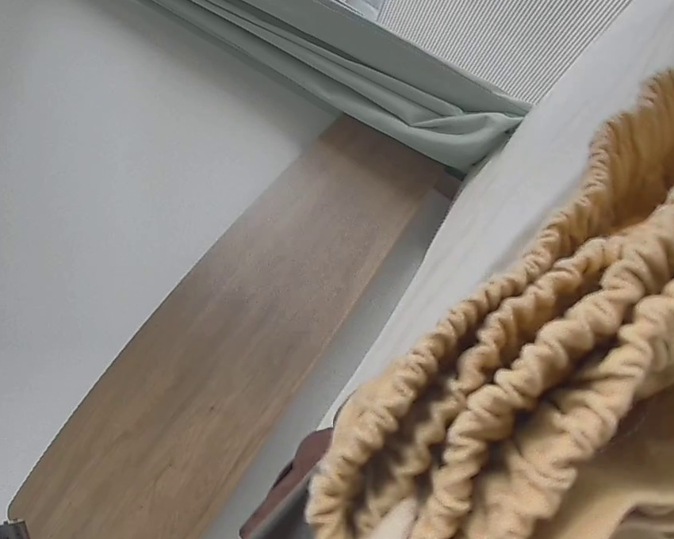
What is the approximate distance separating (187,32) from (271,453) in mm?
1469

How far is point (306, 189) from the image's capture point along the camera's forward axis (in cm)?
118.7

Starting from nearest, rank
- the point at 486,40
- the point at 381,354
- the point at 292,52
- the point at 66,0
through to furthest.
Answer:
the point at 381,354 → the point at 486,40 → the point at 292,52 → the point at 66,0

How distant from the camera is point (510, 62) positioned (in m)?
0.966

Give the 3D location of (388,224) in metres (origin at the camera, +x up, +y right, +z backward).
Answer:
(0.130, 0.147, -1.185)

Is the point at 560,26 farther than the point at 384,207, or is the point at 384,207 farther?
the point at 384,207

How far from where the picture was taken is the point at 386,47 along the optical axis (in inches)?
41.35

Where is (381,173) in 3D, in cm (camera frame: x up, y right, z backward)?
(29.6, 13.3, -125.1)

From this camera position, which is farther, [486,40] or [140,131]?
[140,131]

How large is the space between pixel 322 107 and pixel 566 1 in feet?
2.802

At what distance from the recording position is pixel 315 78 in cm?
121.1

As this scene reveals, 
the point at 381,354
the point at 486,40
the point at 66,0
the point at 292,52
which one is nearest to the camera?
the point at 381,354

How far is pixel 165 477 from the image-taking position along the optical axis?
83.0 cm

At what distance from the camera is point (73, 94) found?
1.220 meters

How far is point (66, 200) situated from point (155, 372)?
1.893ft

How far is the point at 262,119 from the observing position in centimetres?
130.3

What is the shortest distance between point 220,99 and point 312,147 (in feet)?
1.224

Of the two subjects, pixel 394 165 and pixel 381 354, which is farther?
pixel 394 165

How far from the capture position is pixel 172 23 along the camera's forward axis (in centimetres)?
141.5

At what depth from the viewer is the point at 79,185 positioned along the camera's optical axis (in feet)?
3.622

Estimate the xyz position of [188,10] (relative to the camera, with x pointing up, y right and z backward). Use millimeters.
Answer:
(906, -561, -1291)

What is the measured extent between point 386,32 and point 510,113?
41.9cm

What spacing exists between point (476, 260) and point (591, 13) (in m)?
0.727
